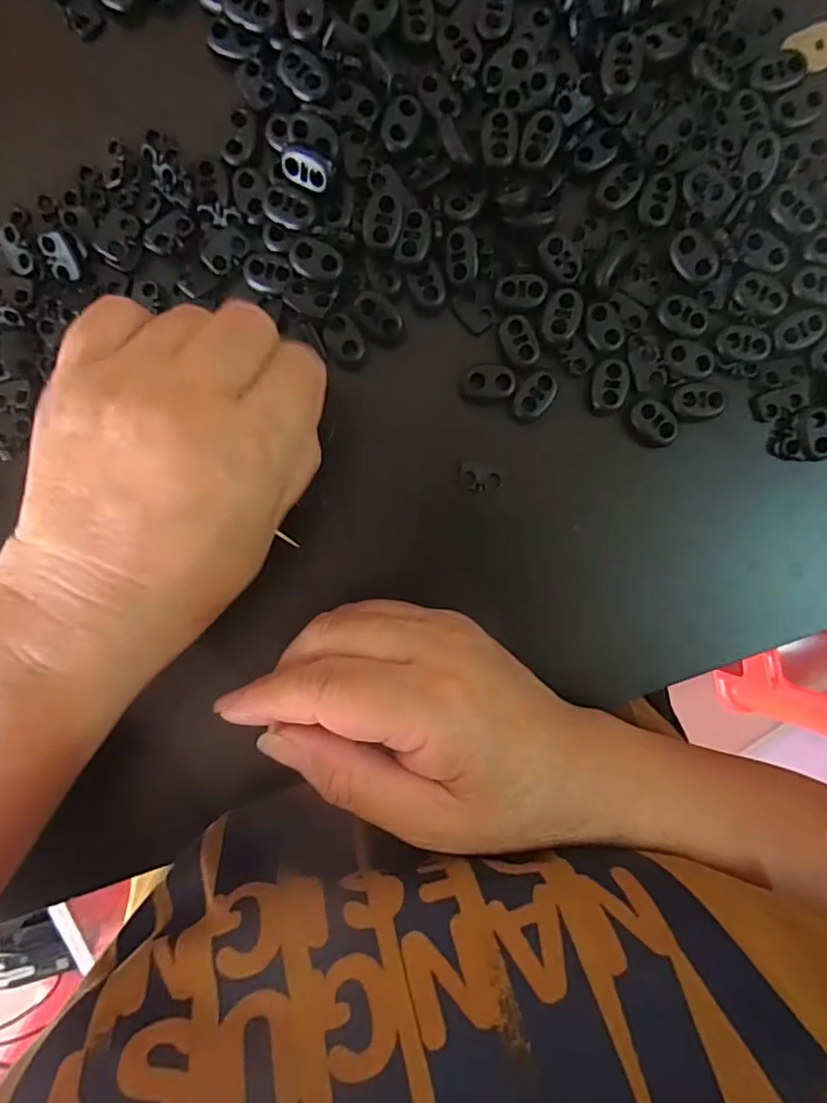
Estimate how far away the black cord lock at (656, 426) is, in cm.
23.4
